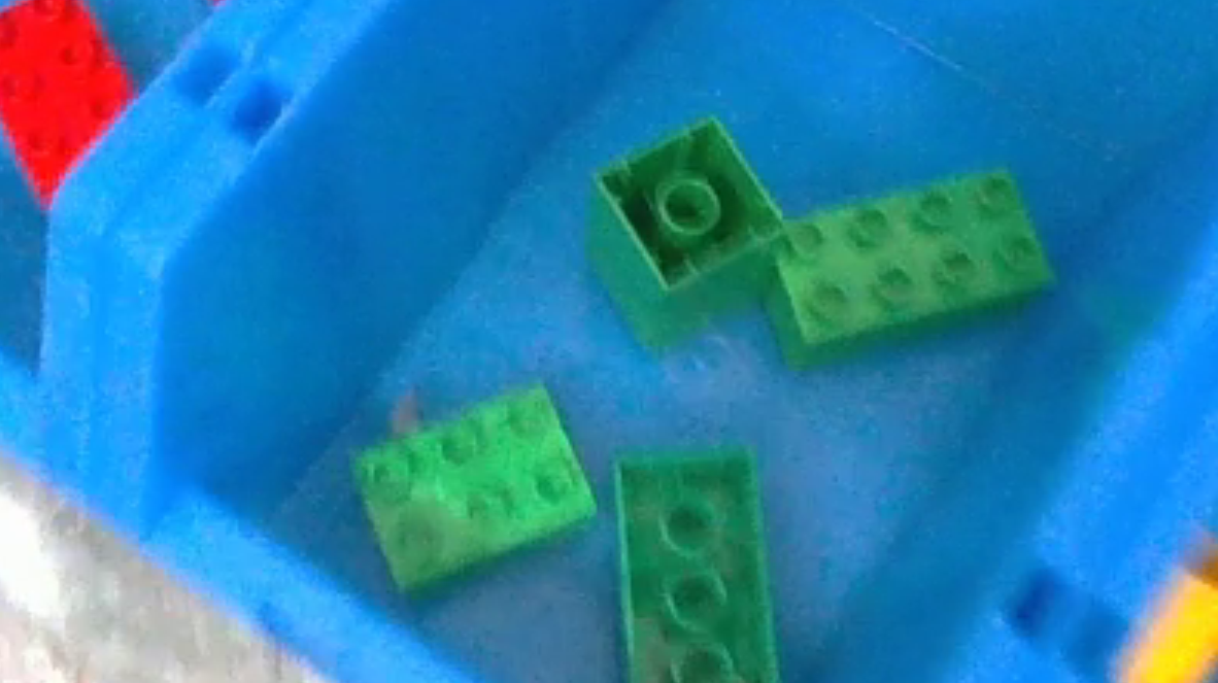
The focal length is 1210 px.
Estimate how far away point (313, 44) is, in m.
0.194
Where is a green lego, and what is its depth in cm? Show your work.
Position in the image: (687, 224)
Endpoints: (644, 153), (722, 311)
Span in the image = √((722 - 644)² + (311 - 153)²) = 176 px
Actual span ≈ 4.1 cm
Depth = focal length × actual span / span in the image = 1210 × 4.1 / 176 = 28.2 cm
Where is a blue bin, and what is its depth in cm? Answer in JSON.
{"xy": [1194, 1], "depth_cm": 25.8}
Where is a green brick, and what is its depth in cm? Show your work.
Position in the image: (468, 489)
Endpoints: (375, 527), (571, 449)
Span in the image = √((571 - 375)² + (527 - 449)²) = 211 px
Actual span ≈ 4.7 cm
Depth = focal length × actual span / span in the image = 1210 × 4.7 / 211 = 27.0 cm
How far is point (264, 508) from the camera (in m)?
0.275
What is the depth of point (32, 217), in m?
0.302
